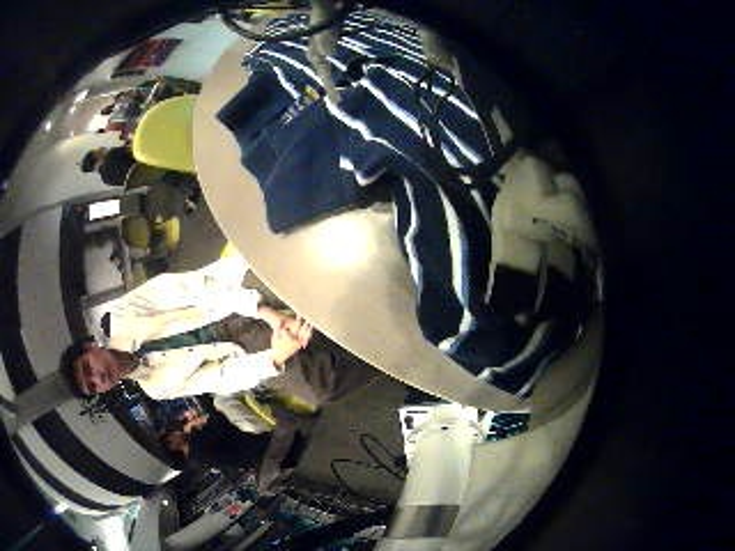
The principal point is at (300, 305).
How far away does the point at (327, 281) sit from the point where this was shot? No need to be exact.

I'd say 15 cm.

The point at (194, 448) — depth? No need to be exact.

Maybe 80 cm.

Please compute the straight-line distance between the point at (171, 384) and the point at (391, 361). No need to be exact.

Just about 72 cm.

Is the gap between the camera and the point at (380, 265) smaller than 20 cm? Return a boolean.

True

Could you figure out which of the point at (221, 327) and the point at (391, 361) is farther away?

Farther: the point at (221, 327)

is the point at (389, 432) nearer to camera compared to the point at (171, 384)
Return a boolean.

False

